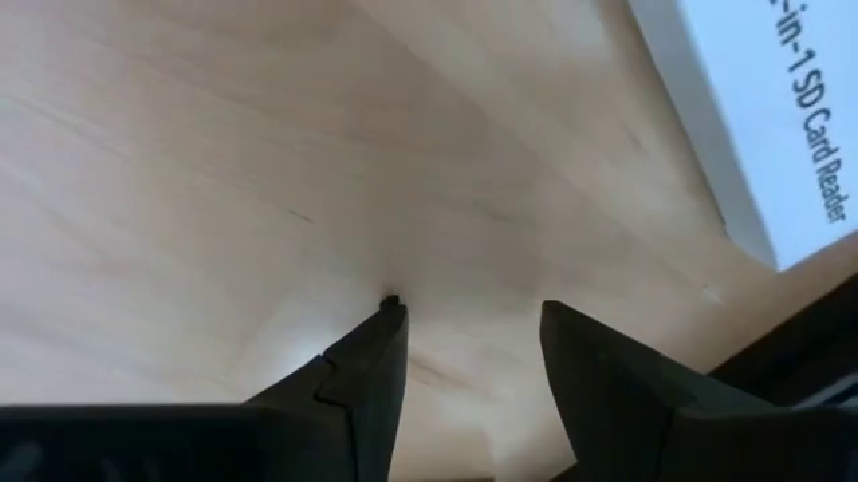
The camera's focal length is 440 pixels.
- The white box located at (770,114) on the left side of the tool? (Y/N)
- N
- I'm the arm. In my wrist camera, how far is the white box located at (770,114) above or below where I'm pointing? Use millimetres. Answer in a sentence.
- Looking through the wrist camera, the vertical separation between the gripper's forward line and the white box located at (770,114) is 50 millimeters up.
